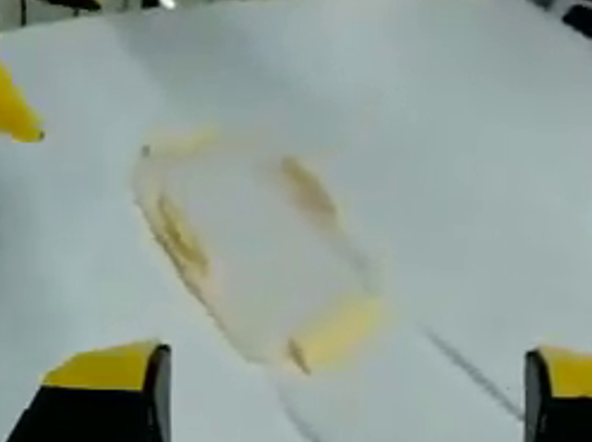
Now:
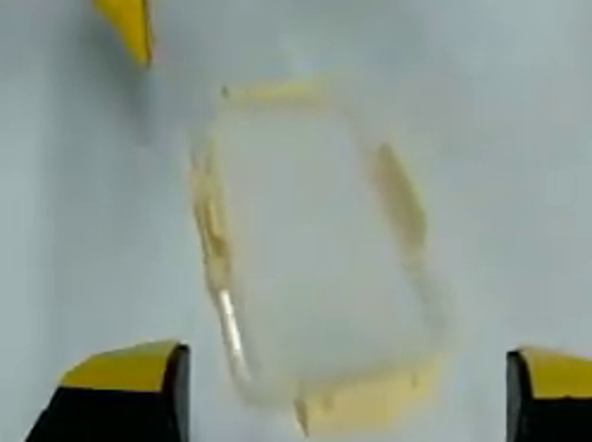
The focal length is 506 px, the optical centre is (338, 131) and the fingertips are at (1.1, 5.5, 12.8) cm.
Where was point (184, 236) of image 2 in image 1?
[156, 259]
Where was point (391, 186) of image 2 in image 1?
[303, 189]
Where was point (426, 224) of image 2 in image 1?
[338, 211]
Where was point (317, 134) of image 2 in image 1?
[229, 165]
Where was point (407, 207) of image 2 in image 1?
[323, 196]
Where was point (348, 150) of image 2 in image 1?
[258, 172]
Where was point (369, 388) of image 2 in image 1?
[337, 327]
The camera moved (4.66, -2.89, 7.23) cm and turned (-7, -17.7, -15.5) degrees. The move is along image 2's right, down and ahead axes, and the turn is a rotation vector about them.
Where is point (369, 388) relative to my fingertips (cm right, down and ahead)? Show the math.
Match in image 1: (337, 327)
Lens distortion: too large to triangulate
Depth by eye ~ 20.3 cm
Right of the camera ~ 1.3 cm
Down from the camera ~ 11.3 cm
Offset = (right, down, depth) - fingertips = (1.3, 11.3, 20.3) - (1.1, 5.5, 12.8) = (0.2, 5.8, 7.5) cm
Would the fingertips close on that exact spot? no
